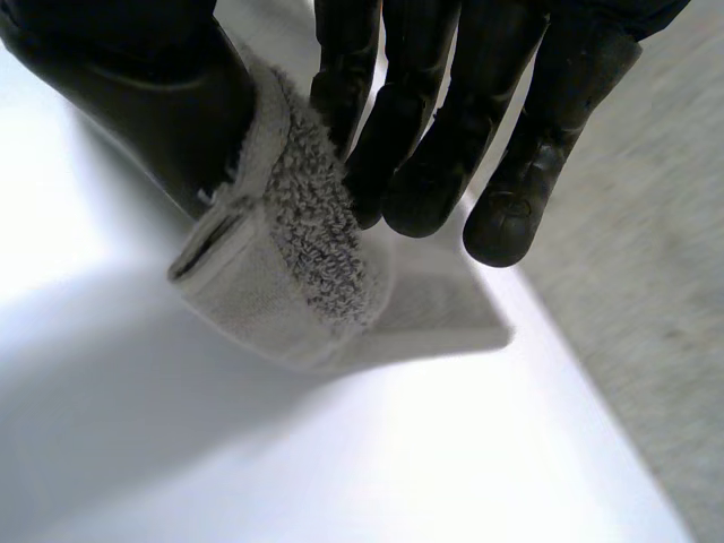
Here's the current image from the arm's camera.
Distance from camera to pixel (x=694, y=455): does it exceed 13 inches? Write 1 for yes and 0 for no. 1
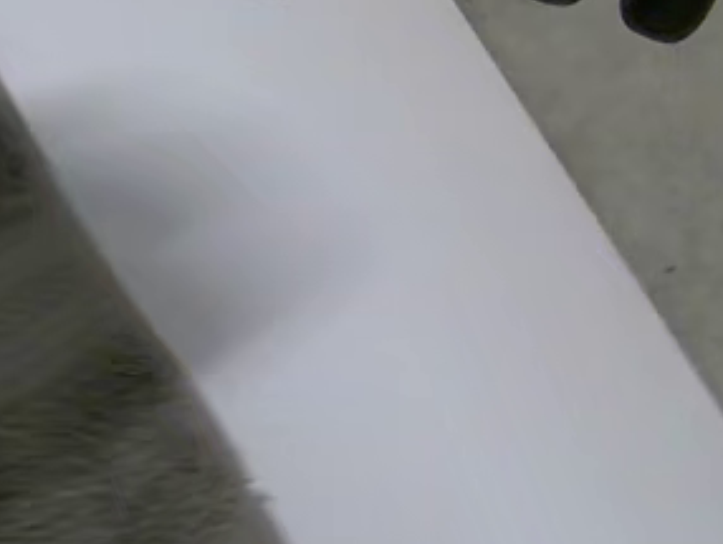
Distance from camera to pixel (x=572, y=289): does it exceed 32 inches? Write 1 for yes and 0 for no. 0
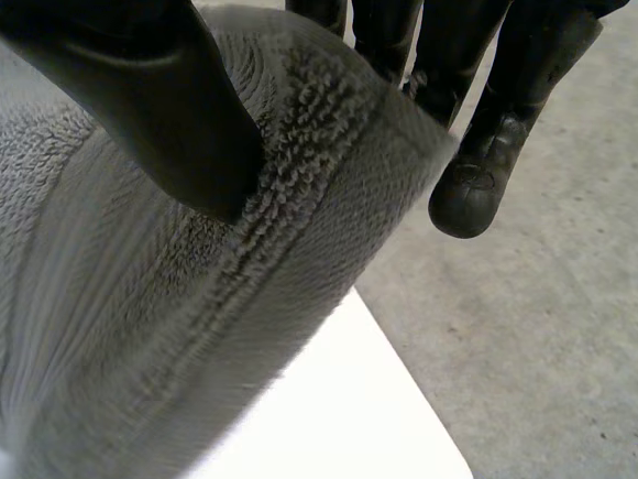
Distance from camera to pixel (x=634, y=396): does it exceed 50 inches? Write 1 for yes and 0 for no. 0
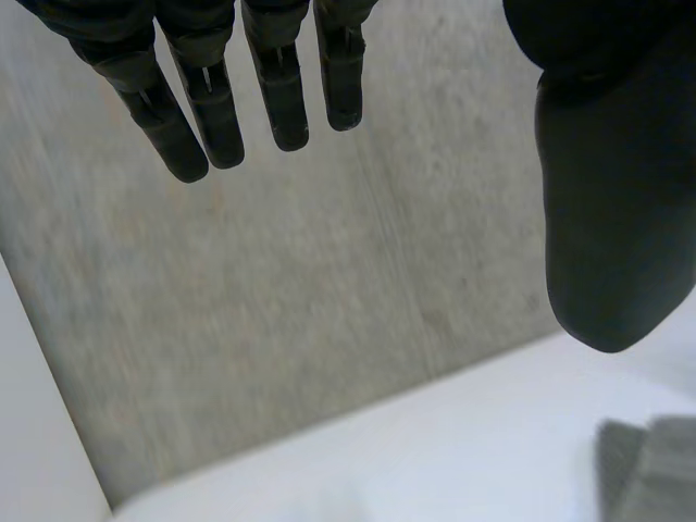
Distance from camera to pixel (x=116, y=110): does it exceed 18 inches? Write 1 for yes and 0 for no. 1
